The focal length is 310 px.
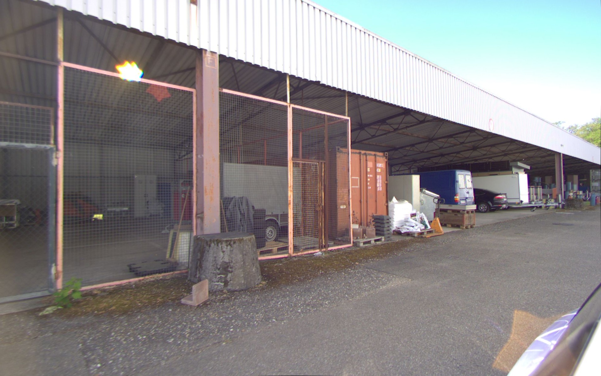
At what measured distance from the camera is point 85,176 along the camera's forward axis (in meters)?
16.2

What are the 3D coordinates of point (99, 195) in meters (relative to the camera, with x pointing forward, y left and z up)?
(16.59, 10.54, -0.59)

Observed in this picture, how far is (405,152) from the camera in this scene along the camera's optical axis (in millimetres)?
27631

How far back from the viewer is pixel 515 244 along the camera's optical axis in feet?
26.3

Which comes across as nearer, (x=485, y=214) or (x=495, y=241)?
(x=495, y=241)

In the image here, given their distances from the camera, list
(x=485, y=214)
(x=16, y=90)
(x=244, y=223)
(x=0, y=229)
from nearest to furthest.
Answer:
(x=244, y=223) < (x=16, y=90) < (x=0, y=229) < (x=485, y=214)

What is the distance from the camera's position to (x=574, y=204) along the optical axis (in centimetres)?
2131

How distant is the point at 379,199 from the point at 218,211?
597 centimetres

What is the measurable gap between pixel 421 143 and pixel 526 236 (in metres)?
16.3

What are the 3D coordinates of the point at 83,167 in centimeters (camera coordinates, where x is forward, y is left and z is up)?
(1620, 1113, 87)

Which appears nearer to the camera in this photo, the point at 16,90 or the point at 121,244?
the point at 121,244

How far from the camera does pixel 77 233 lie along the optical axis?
10630 mm

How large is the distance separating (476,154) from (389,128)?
19281 mm

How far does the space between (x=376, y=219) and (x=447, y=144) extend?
20032 mm

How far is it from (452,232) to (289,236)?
5384 mm

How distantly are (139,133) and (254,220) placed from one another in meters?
12.7

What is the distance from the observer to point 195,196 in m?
5.67

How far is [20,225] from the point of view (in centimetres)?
1312

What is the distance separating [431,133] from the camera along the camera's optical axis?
2111cm

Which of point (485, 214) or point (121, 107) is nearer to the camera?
point (121, 107)

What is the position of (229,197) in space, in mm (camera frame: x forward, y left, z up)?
(6482, 1391, -254)

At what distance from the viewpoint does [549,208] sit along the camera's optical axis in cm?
2116

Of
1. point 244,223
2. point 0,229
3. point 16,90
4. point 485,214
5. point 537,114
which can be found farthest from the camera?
point 537,114
